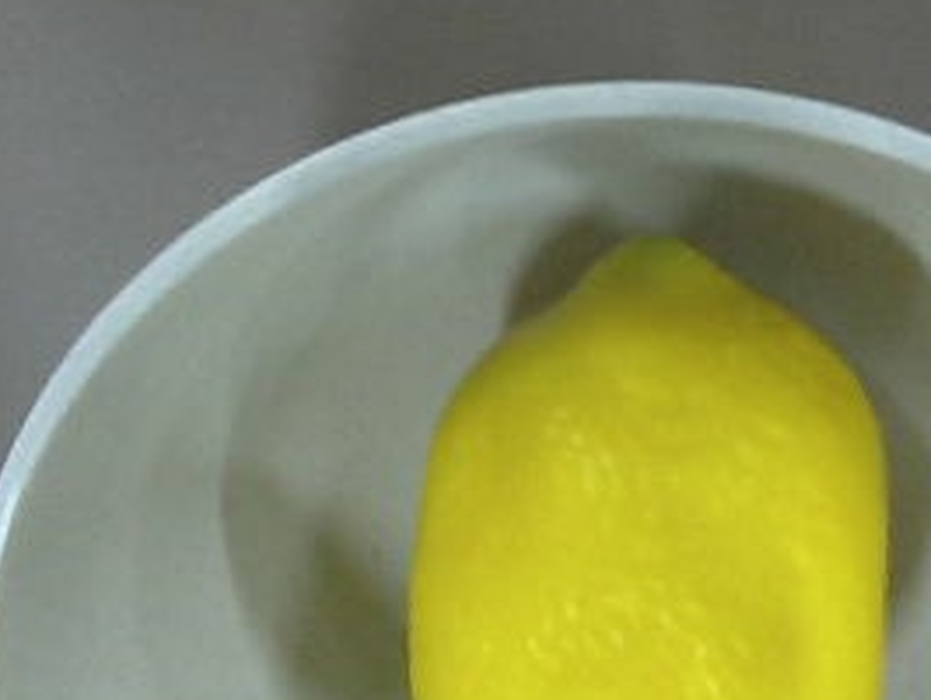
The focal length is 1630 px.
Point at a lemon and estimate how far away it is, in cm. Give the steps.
Location: (645, 582)
Edges: (411, 598), (883, 598)
Size in the image = 883 - 411 = 472 px
Actual size ≈ 5.6 cm
Depth = focal length * actual size / size in the image = 1630 * 5.6 / 472 = 19.3 cm
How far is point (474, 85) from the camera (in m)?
0.228
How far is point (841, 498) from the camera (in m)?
0.187
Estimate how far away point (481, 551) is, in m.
0.186
